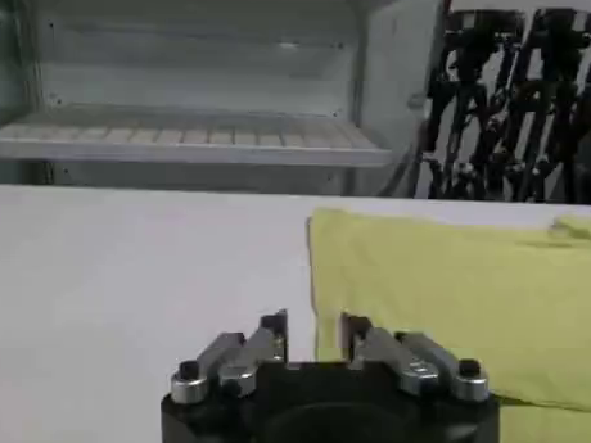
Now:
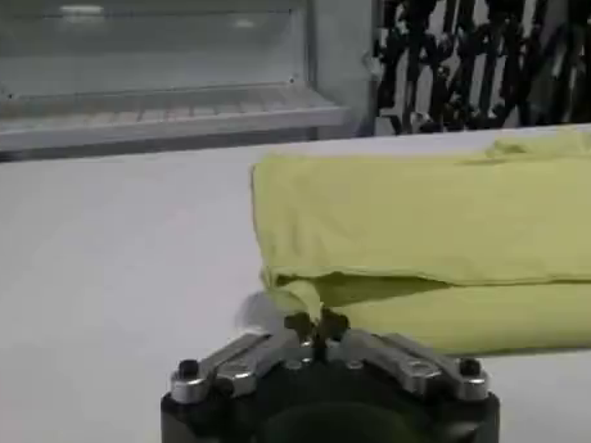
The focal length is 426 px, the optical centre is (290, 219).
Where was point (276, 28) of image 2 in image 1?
[325, 63]
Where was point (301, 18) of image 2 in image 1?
[351, 55]
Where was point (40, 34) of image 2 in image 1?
[96, 44]
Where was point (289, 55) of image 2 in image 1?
[334, 90]
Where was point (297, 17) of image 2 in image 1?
[348, 53]
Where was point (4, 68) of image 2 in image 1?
[57, 74]
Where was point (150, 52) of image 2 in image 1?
[199, 72]
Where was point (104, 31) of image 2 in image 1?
[157, 48]
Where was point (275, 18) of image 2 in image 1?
[325, 53]
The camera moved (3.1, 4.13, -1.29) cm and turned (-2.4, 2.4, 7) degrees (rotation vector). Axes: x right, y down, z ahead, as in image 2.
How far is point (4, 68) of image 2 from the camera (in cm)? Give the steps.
In image 1: (57, 74)
Lens distortion: small
With the camera's turn undone = (57, 74) rotated by (2.4, -2.4, -7) degrees = (12, 82)
Disparity in y = 82 - 68 = 14 px
Pixels from centre = 82 - 219 = -137 px
Depth = (focal length * move down - pixels from centre * move ahead) / disparity = (426 * 4.13 - (-137) * (-1.29)) / 14 = (1759.38 - 176.73) / 14 = 1582.65 / 14 = 113.0 cm
